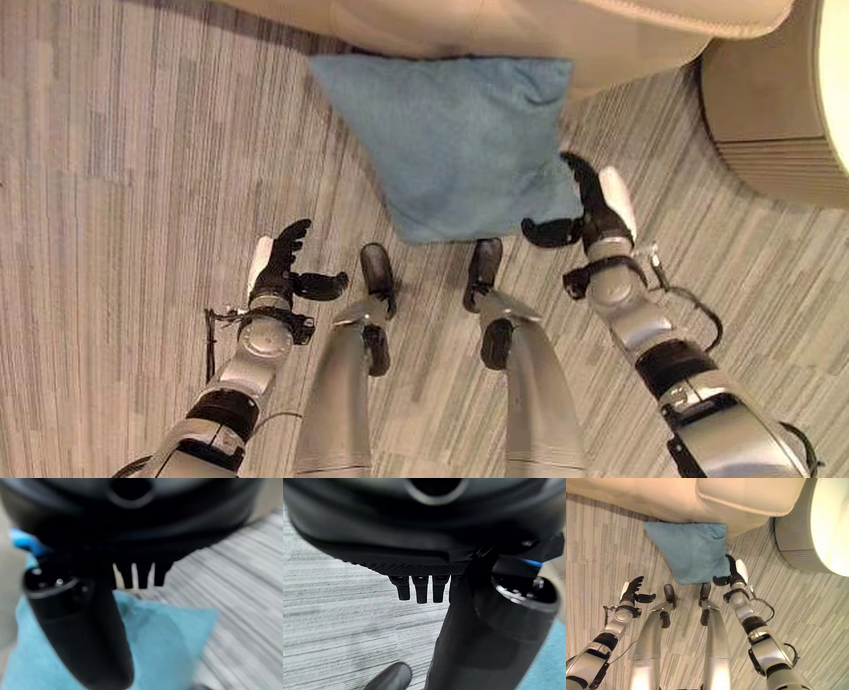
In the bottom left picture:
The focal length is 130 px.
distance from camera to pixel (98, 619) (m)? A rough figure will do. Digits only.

0.06

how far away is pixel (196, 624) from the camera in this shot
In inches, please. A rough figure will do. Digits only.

9

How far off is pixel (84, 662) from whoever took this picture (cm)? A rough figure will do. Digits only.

7

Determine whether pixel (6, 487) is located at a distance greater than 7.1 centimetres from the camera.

No.

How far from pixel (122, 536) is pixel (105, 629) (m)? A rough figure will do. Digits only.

0.04

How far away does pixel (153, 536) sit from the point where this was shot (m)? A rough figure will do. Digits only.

0.05

